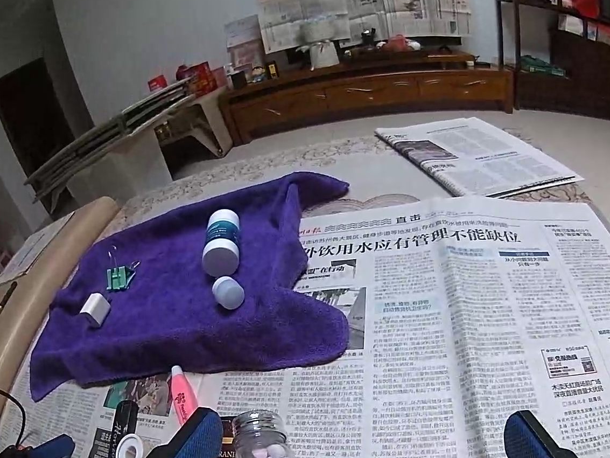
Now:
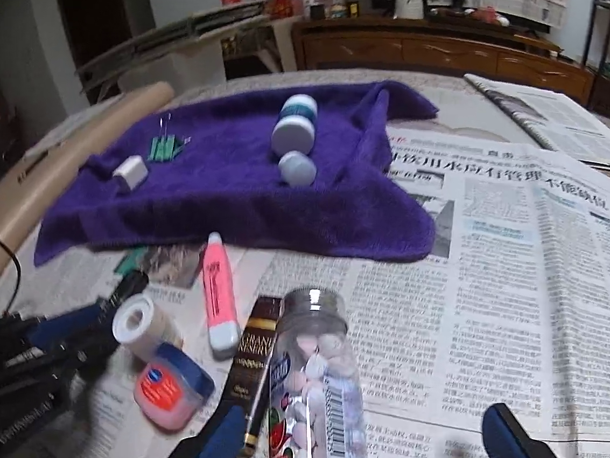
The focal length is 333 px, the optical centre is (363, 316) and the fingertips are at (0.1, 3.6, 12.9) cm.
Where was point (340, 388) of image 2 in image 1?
out of view
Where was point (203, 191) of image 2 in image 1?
[156, 331]
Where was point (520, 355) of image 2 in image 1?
[434, 422]
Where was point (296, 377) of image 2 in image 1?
out of view
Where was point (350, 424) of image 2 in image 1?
out of view
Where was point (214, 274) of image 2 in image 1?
[181, 403]
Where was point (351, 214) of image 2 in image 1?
[273, 335]
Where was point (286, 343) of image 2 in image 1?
[241, 457]
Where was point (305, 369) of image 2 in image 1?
out of view
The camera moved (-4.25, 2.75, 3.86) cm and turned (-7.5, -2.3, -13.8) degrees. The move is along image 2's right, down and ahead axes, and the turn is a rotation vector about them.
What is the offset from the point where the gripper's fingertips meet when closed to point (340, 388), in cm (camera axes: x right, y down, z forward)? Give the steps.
Same point in image 1: out of view, so can't triangulate
Depth ≈ 11.9 cm
Right of the camera = (x − centre x) × depth ÷ focal length = (340 − 363) × 11.9 ÷ 333 = -0.8 cm
Down from the camera = (y − centre y) × depth ÷ focal length = (388 − 316) × 11.9 ÷ 333 = 2.6 cm
Offset = (right, down, depth) − fingertips = (-0.8, 2.6, 11.9) − (0.1, 3.6, 12.9) = (-0.9, -1.0, -1.0) cm
Between the fingers? maybe
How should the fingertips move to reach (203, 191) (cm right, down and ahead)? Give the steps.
Same point in image 1: (156, 331)
Lens distortion: too large to triangulate
Depth ≈ 18.1 cm
Right of the camera ≈ -10.0 cm
Down from the camera ≈ -7.9 cm
Offset = (right, down, depth) − fingertips = (-10.0, -7.9, 18.1) − (0.1, 3.6, 12.9) = (-10.1, -11.5, 5.2) cm
Between the fingers? no
